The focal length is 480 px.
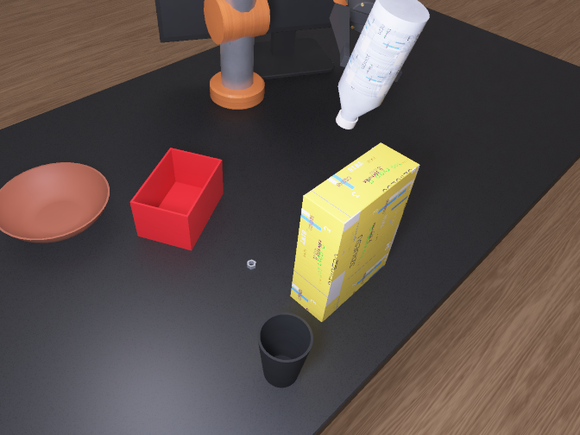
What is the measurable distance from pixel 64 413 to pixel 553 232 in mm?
1786

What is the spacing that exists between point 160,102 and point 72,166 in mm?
291

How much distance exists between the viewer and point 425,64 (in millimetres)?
1218

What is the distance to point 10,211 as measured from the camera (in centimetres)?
74.2

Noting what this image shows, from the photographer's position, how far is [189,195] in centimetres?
82.4

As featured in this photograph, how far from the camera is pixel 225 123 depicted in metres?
0.983

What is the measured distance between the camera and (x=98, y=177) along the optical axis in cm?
78.5

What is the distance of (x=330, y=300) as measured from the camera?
0.645m

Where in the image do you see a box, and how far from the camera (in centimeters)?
(349, 228), 54.4 centimeters

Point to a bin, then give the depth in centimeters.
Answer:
(178, 196), 82.0 centimeters

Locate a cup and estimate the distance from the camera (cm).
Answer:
(284, 344), 61.2 cm

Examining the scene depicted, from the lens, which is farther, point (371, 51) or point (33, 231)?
point (33, 231)

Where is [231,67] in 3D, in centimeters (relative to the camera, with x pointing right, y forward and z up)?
(-12.0, 97.4, 30.8)

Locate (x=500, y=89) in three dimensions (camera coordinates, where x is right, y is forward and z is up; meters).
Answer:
(0.501, 1.155, 0.306)

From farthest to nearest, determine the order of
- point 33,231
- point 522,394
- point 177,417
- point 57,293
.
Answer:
point 522,394
point 33,231
point 57,293
point 177,417

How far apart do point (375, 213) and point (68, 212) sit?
0.508m

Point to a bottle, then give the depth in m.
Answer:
[379,56], 0.588 m

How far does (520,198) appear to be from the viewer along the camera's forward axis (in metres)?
0.886

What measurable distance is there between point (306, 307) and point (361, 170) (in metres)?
0.217

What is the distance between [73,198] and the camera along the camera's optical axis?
2.612 ft

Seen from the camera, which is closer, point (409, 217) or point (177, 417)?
point (177, 417)
